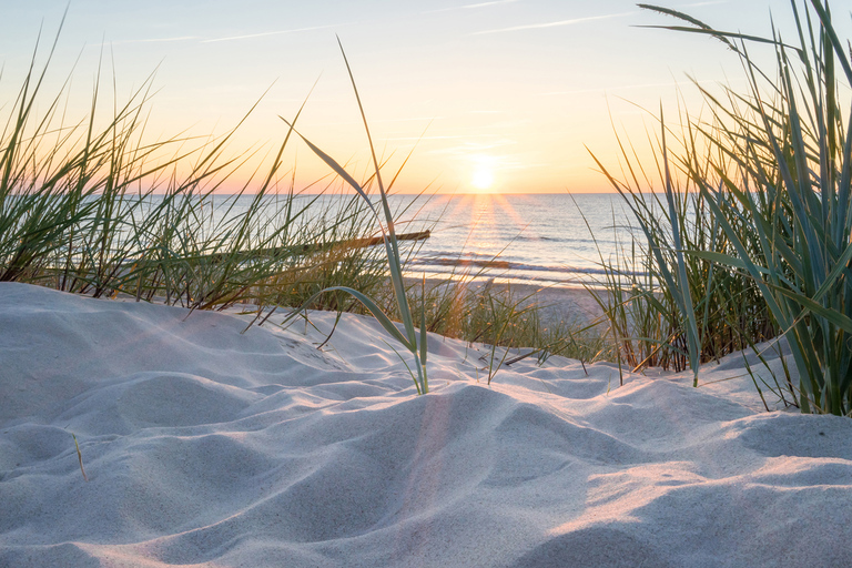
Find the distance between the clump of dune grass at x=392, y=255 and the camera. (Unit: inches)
42 inches
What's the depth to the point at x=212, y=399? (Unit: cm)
112 centimeters
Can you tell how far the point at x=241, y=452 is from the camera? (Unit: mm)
1022 millimeters
